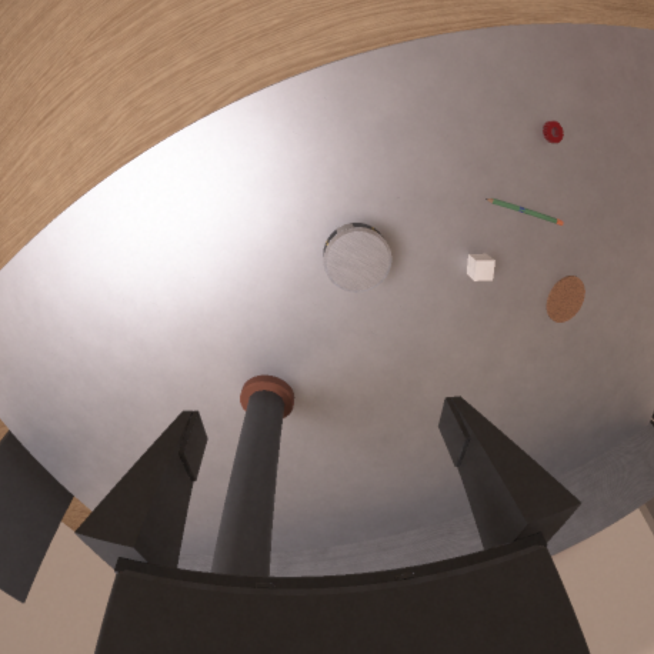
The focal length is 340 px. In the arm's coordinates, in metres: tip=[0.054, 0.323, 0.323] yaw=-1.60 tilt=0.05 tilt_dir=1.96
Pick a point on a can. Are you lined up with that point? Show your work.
Can: at (356, 257)
Where the gripper would land: (321, 229)
Offset right in the picture ≈ 0.042 m
Offset up in the picture ≈ -0.028 m
Picture right, in the arm's axes = (cos(yaw), sin(yaw)) = (cos(-1.60), sin(-1.60)) = (-0.029, -1.000)
Picture up, in the arm's axes = (-sin(yaw), cos(yaw)) = (1.000, -0.029)
Move = offset right × picture right + offset up × picture up = 0.042 × (-0.029, -1.000) + (-0.028) × (1.000, -0.029) = (-0.029, -0.041) m
New position = tip + move = (0.054, 0.323) + (-0.029, -0.041) = (0.025, 0.282) m
Distance to move = √((-0.029)² + (-0.041)²) = 0.050 m
Lined up (within 0.02 m)? 0.050 ≥ 0.02, so no
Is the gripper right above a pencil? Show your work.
Pencil: at (524, 210)
Where the gripper would land: (321, 229)
Offset right in the picture ≈ 0.284 m
Offset up in the picture ≈ 0.034 m
Picture right, in the arm's axes = (cos(yaw), sin(yaw)) = (cos(-1.60), sin(-1.60)) = (-0.029, -1.000)
Picture up, in the arm's axes = (-sin(yaw), cos(yaw)) = (1.000, -0.029)
Move = offset right × picture right + offset up × picture up = 0.284 × (-0.029, -1.000) + 0.034 × (1.000, -0.029) = (0.026, -0.285) m
New position = tip + move = (0.054, 0.323) + (0.026, -0.285) = (0.080, 0.038) m
Distance to move = √(0.026² + (-0.285)²) = 0.286 m
Lined up (within 0.02 m)? 0.286 ≥ 0.02, so no
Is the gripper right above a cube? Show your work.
Cube: at (480, 267)
Where the gripper would land: (321, 229)
Offset right in the picture ≈ 0.211 m
Offset up in the picture ≈ -0.044 m
Picture right, in the arm's axes = (cos(yaw), sin(yaw)) = (cos(-1.60), sin(-1.60)) = (-0.029, -1.000)
Picture up, in the arm's axes = (-sin(yaw), cos(yaw)) = (1.000, -0.029)
Move = offset right × picture right + offset up × picture up = 0.211 × (-0.029, -1.000) + (-0.044) × (1.000, -0.029) = (-0.050, -0.210) m
New position = tip + move = (0.054, 0.323) + (-0.050, -0.210) = (0.004, 0.113) m
Distance to move = √((-0.050)² + (-0.210)²) = 0.216 m
Lined up (within 0.02 m)? 0.216 ≥ 0.02, so no
